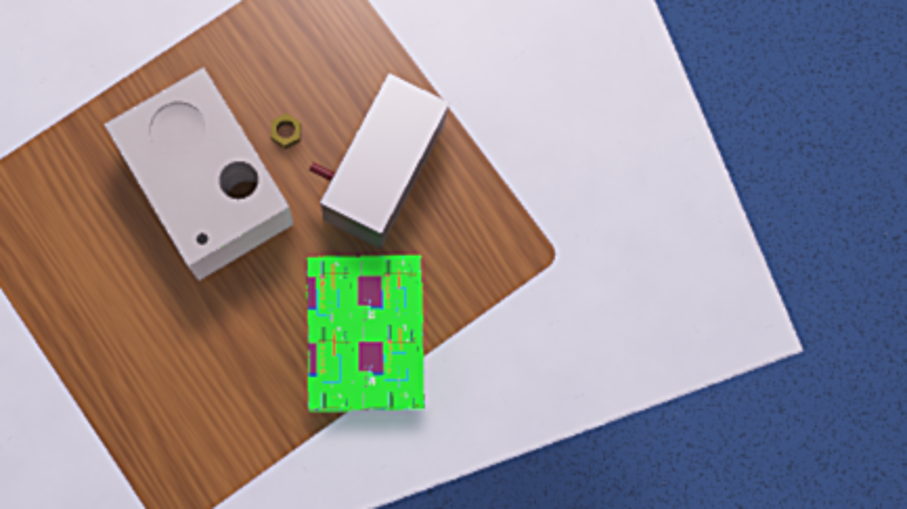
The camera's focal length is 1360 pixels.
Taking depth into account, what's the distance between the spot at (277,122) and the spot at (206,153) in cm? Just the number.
9.1
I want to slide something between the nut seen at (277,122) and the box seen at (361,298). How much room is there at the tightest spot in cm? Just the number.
10.3
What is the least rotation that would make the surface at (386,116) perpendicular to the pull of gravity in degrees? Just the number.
0
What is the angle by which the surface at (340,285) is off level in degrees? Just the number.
0
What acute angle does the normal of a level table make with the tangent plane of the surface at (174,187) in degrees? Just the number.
90
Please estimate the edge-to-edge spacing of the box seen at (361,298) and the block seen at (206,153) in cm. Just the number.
3.6
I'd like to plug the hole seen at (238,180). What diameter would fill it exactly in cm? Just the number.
3.3
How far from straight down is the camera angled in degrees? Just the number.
11
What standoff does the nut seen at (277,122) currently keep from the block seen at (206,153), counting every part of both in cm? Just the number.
2.2
